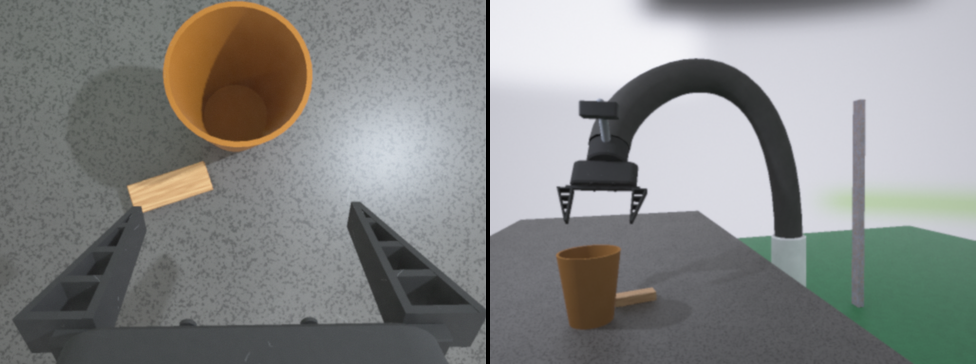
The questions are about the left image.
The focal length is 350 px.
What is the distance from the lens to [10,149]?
277mm

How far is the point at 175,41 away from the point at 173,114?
9.8cm

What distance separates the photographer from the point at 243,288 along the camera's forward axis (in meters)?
0.277

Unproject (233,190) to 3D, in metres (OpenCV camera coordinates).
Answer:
(-0.008, 0.007, 0.282)

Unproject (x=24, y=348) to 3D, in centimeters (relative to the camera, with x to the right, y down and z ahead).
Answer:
(-17.0, 12.9, 26.7)

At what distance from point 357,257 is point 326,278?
3.1 centimetres

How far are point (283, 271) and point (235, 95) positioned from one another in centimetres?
14.8

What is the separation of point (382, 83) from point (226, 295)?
0.218 m

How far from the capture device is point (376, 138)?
289 mm

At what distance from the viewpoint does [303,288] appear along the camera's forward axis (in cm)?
27.9

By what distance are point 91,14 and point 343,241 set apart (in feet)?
0.918

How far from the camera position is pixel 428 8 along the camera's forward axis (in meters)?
0.298

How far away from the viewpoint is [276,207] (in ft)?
0.925

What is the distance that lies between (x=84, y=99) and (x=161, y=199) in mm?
106

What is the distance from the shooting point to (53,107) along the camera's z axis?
28.1cm

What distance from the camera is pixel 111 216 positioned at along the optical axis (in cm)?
27.7

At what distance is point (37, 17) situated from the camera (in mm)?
285

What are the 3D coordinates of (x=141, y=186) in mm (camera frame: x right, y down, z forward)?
(-78, 4, 266)
